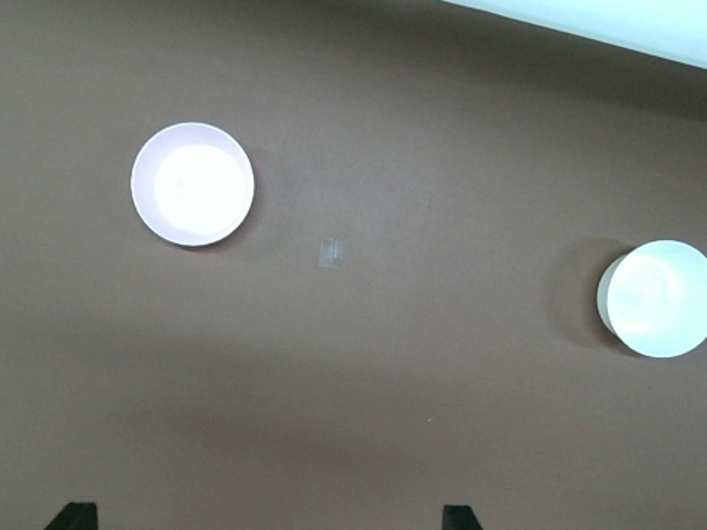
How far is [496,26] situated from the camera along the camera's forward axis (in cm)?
62.8

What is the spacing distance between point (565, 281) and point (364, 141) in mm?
262

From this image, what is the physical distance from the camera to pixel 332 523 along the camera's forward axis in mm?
619

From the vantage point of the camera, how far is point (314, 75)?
2.000ft

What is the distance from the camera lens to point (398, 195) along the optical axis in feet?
2.039

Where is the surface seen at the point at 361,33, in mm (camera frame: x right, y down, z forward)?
(7, -238, 613)

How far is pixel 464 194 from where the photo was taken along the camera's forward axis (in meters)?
0.628

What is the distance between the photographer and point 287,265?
611 millimetres

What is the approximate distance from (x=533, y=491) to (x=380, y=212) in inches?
13.75

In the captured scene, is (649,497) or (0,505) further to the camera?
(649,497)

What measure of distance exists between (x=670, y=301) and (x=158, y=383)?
1.821 feet

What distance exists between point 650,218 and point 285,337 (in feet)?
1.346

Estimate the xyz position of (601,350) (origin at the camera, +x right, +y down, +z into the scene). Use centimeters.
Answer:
(26.7, 9.3, 64.6)

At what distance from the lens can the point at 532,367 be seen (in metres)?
0.639

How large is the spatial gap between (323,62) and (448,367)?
34.6 cm

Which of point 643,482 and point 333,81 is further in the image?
point 643,482

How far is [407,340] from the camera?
2.052ft

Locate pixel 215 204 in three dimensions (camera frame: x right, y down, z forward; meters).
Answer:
(-0.144, -0.062, 0.599)

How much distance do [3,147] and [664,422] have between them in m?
0.764

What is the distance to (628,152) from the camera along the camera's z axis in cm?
64.4

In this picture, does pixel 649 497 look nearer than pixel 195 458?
No
